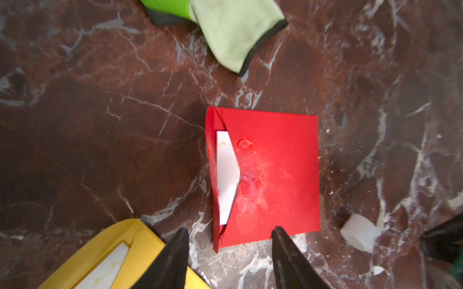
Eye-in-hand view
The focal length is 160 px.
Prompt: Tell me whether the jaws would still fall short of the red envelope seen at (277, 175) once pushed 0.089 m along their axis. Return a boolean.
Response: False

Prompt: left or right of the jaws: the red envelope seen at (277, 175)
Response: Right, that's it.

